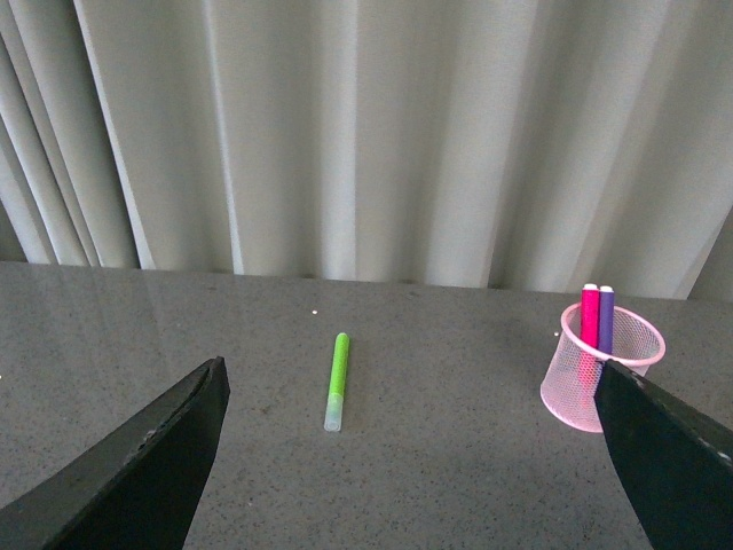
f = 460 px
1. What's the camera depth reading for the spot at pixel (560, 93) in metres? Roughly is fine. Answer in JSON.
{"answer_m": 0.55}
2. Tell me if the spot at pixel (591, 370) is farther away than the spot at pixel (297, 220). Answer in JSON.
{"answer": false}
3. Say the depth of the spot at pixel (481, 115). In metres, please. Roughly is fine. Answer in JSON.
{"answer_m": 0.53}
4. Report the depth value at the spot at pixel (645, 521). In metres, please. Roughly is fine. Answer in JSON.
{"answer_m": 0.09}
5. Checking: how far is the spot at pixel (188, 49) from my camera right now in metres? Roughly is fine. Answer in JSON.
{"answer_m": 0.53}
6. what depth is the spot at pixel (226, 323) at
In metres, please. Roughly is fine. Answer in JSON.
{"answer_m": 0.57}
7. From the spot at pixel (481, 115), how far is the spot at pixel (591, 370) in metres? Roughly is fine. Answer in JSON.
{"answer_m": 0.31}
